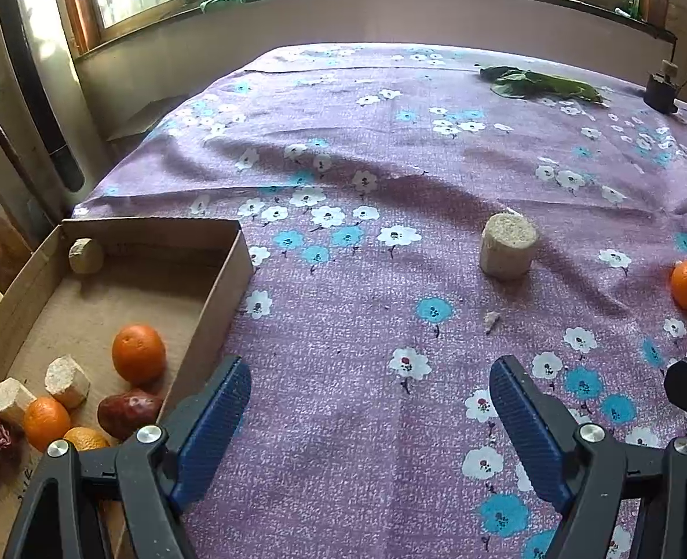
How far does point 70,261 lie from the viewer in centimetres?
22.8

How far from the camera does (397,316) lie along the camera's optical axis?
19.6cm

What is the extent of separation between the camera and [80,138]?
1.34 m

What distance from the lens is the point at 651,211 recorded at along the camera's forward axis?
22.3 centimetres

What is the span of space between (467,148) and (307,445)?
0.907 ft

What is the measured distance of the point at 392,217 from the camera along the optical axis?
0.25m

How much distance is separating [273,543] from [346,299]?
14.2 centimetres

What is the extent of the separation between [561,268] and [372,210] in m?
0.14

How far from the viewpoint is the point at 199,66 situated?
4.132ft

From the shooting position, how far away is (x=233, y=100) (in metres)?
0.45

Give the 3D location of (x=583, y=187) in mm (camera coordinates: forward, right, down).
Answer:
(249, 205, -78)

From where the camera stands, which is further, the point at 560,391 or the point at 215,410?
the point at 560,391

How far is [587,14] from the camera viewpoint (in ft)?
2.43

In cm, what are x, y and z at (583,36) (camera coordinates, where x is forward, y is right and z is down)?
(80.4, 81.3, -83.5)

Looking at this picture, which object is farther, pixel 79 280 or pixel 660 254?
pixel 79 280

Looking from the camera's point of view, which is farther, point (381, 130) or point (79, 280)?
point (381, 130)

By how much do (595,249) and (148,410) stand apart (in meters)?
0.29
